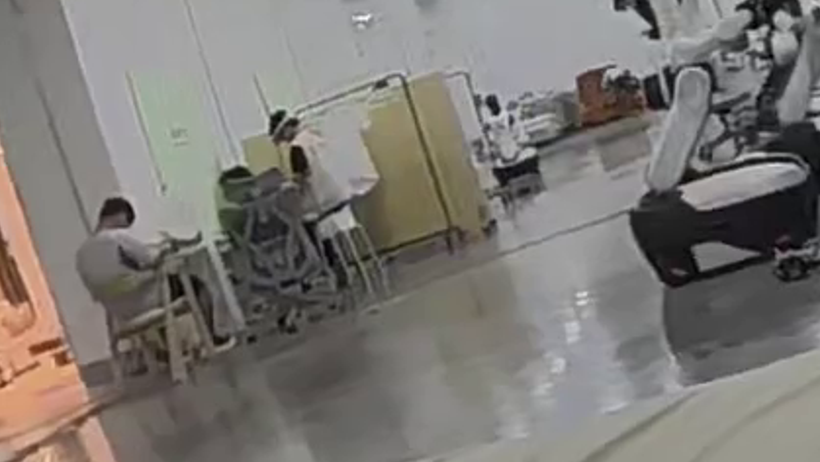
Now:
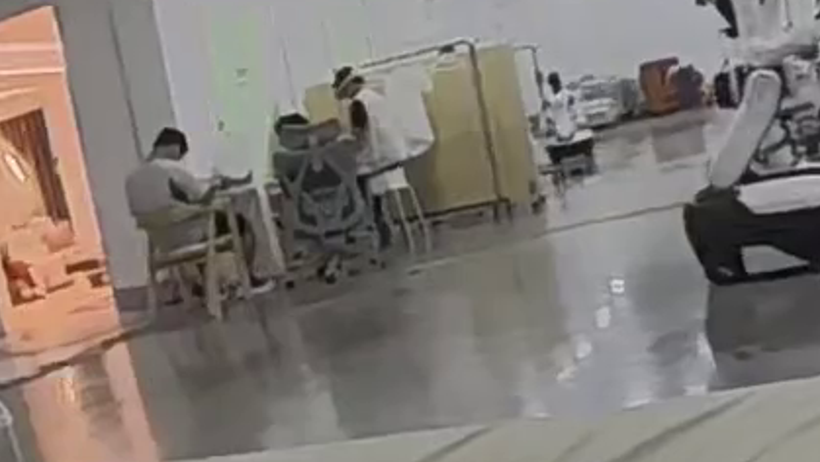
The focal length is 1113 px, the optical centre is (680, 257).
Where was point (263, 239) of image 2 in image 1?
[219, 297]
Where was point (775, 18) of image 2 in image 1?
[698, 14]
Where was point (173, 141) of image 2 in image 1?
[118, 210]
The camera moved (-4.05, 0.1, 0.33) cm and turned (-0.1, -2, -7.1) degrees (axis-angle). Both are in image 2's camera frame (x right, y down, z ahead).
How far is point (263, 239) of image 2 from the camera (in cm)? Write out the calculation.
Same point in image 1: (219, 297)
Lens distortion: too large to triangulate
Depth by eye ~ 729.4 cm
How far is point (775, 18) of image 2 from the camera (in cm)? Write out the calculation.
Same point in image 1: (698, 14)
Lens distortion: small
Without the rotation = (698, 14) rotated by (0.1, 2, 7.1) degrees = (767, 18)
Disparity in x = 767 - 775 = -8 px, too small to triangulate
Depth by eye ~ 421.7 cm
